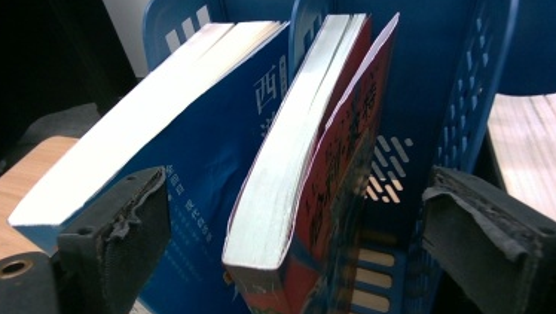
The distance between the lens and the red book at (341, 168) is 15 centimeters.
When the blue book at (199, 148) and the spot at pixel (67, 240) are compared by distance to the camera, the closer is the spot at pixel (67, 240).
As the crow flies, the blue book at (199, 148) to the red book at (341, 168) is 7 centimeters.
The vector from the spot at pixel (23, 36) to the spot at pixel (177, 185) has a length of 158 centimeters.
